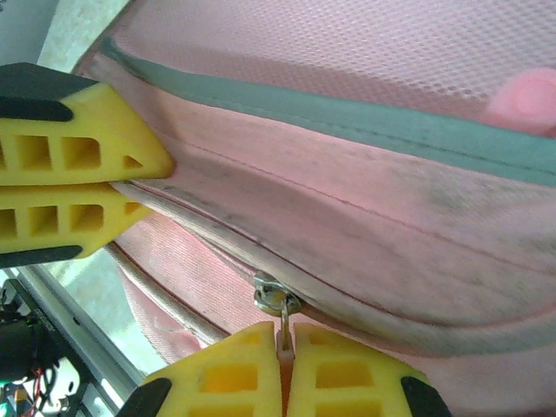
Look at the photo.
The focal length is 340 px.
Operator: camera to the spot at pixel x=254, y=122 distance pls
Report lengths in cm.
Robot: 9.8 centimeters.
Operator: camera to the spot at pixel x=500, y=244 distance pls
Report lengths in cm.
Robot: 6.6 centimeters.
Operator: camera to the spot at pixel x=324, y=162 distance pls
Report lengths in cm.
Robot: 8.6 centimeters.
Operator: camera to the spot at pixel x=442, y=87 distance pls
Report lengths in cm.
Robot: 7.6 centimeters.
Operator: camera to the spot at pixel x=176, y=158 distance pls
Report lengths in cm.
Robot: 12.3 centimeters.
